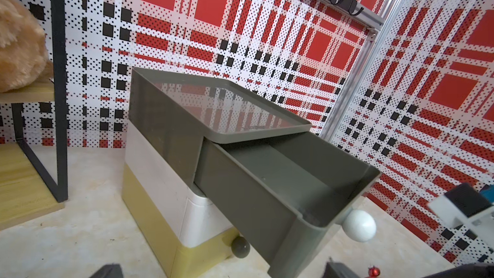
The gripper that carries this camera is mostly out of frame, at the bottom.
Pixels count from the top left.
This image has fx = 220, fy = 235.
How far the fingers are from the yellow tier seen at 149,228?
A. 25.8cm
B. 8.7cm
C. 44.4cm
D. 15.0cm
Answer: A
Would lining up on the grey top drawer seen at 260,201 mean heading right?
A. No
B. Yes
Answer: B
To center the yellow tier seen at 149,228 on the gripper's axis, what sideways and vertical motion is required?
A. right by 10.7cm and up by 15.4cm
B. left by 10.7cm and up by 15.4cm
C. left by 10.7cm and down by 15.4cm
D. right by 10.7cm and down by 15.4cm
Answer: C
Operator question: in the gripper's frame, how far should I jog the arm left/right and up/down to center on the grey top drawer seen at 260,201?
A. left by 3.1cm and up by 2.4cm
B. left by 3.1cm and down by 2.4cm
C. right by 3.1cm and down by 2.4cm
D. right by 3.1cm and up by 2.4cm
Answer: C
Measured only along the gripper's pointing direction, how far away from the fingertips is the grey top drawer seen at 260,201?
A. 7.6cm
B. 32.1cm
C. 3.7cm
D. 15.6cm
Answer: A
